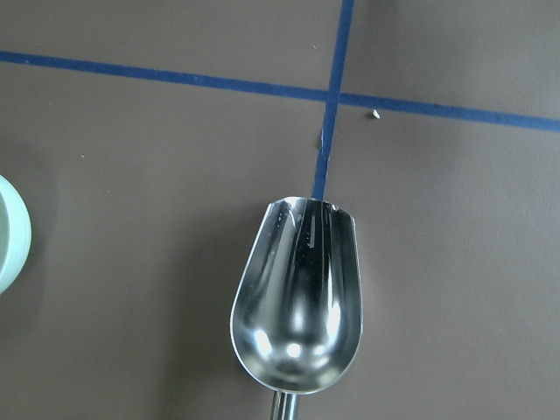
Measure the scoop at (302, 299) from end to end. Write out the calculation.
Real size ≈ 14.9 cm
Edge pixels: (277, 390), (329, 203)
Apparent size = √((329 − 277)² + (390 − 203)²) = 194 px
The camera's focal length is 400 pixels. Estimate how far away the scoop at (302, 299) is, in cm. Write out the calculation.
Depth = focal length × real size / apparent size = 400 × 14.9 / 194 = 30.7 cm
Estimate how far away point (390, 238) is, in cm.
33.5
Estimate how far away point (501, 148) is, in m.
0.33
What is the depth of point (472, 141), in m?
0.33
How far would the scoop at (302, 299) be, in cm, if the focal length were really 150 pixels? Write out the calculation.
Depth = focal length × real size / apparent size = 150 × 14.9 / 194 = 11.5 cm
